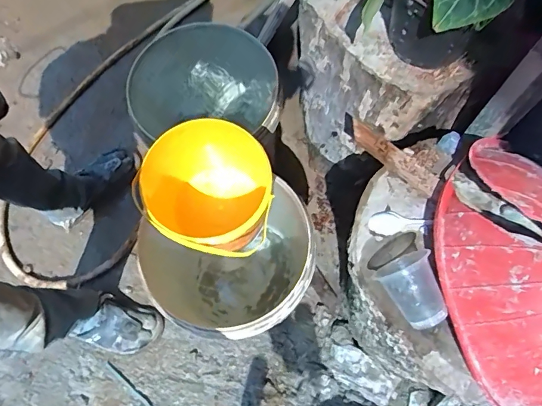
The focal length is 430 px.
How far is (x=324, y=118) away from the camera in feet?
3.00

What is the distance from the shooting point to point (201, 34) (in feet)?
3.02

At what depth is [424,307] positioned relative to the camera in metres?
0.59

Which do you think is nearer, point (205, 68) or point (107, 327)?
point (205, 68)

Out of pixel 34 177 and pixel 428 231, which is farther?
pixel 34 177

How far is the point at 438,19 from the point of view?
1.684 ft

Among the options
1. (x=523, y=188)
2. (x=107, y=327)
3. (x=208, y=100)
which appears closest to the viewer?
(x=523, y=188)

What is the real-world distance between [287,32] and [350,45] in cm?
71.4

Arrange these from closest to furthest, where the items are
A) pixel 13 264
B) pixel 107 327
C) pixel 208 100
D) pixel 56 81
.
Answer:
1. pixel 208 100
2. pixel 107 327
3. pixel 13 264
4. pixel 56 81

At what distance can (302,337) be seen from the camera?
1038 mm

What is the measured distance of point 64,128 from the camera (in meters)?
1.21

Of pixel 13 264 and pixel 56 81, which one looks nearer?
pixel 13 264

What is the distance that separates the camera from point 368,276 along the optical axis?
646 millimetres

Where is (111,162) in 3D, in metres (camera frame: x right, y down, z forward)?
(-0.428, -0.110, 1.158)

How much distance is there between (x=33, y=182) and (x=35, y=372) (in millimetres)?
455

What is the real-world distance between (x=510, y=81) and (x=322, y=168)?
570mm

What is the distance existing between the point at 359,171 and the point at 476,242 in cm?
44.2

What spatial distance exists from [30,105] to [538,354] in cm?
137.4

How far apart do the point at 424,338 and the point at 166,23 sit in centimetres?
110.5

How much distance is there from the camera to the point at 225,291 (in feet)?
3.23

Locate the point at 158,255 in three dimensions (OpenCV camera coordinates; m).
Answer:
(-0.258, 0.121, 0.987)

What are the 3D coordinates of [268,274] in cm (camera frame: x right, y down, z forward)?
(-0.5, 16.4, 98.5)

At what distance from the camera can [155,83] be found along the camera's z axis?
905mm
